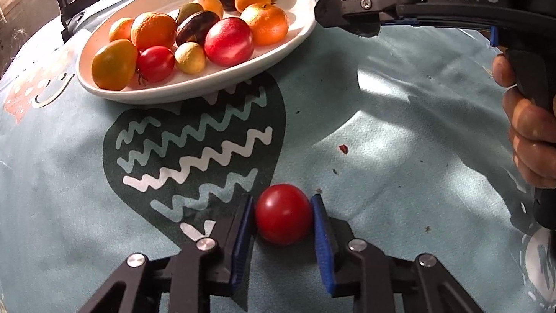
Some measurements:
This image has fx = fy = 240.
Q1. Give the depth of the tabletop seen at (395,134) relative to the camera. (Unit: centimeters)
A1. Looks like 15.6 centimeters.

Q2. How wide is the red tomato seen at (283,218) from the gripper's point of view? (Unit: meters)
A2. Somewhere near 0.028 meters.

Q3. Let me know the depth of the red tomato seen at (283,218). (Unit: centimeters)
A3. Roughly 10.5 centimeters from the viewpoint.

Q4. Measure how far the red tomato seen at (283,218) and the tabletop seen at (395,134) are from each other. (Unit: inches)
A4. Around 4.1 inches, point to point.

